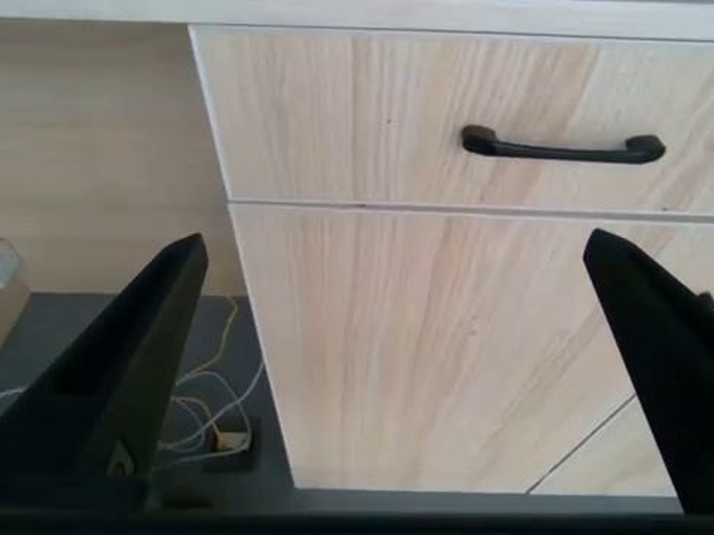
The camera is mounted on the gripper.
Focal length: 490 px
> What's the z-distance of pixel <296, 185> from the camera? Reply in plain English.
Pixel <296, 185> has a depth from the camera of 373 mm.
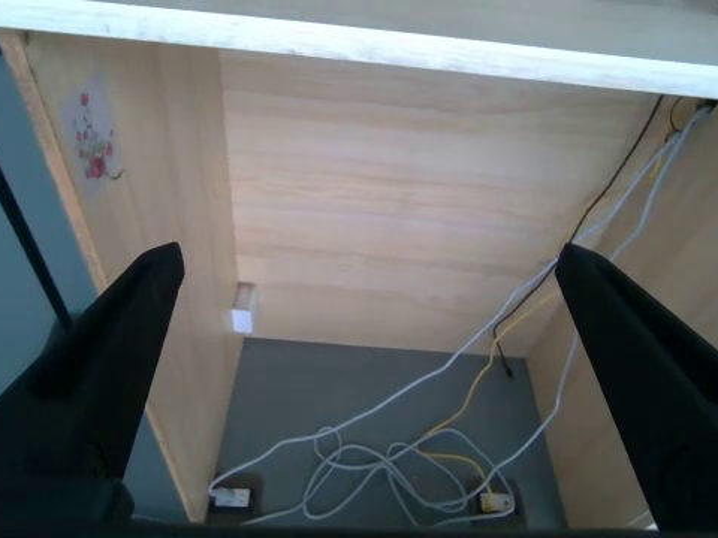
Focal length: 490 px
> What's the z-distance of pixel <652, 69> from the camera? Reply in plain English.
Pixel <652, 69> has a depth from the camera of 236 mm.
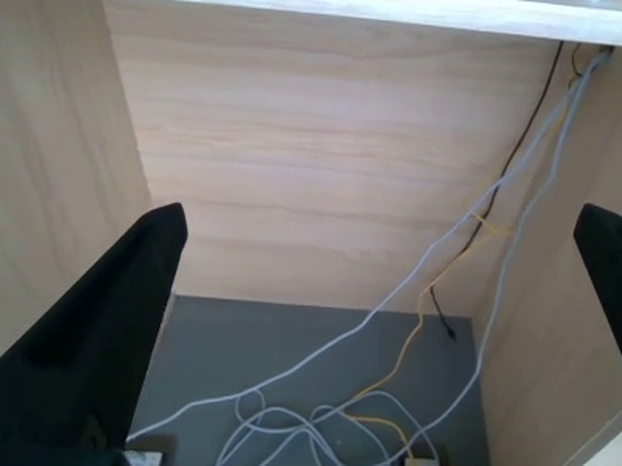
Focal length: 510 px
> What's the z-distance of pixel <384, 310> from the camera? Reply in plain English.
Pixel <384, 310> has a depth from the camera of 1327 mm.
